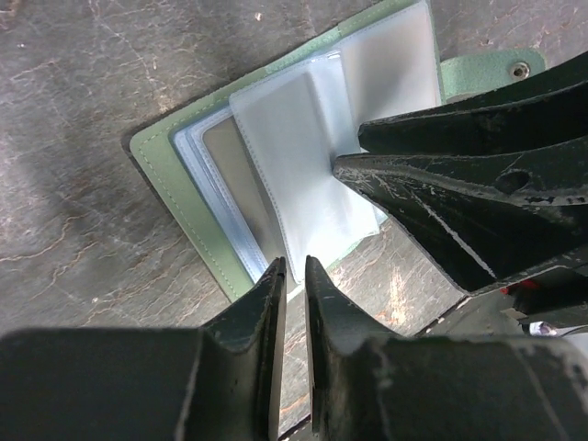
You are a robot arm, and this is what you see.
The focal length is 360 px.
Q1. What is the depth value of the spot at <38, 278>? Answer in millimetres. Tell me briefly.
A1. 120 mm.

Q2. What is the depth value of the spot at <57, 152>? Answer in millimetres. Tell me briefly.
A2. 113 mm.

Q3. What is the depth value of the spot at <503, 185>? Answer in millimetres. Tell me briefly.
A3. 102 mm.

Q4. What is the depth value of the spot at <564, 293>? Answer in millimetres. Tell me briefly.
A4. 123 mm.

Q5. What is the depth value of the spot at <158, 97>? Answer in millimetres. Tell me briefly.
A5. 126 mm.

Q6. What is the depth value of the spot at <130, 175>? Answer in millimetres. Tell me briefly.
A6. 128 mm.

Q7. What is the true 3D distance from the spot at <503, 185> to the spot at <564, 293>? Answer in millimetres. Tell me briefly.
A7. About 53 mm.

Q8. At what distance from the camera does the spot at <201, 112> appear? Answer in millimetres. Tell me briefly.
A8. It's roughly 135 mm from the lens.

